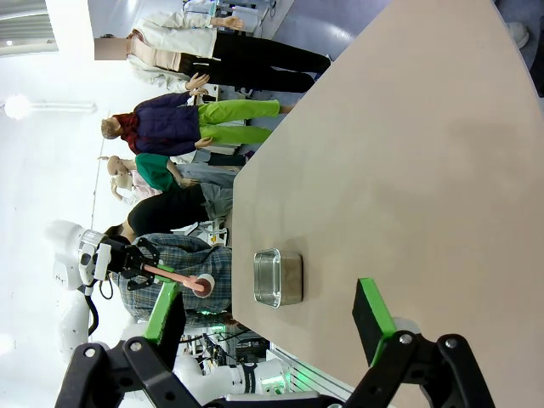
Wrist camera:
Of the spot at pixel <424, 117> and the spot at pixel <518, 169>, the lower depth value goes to the spot at pixel <518, 169>.
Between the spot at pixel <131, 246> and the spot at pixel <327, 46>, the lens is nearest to the spot at pixel <131, 246>.
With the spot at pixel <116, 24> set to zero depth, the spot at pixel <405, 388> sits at -331 cm.
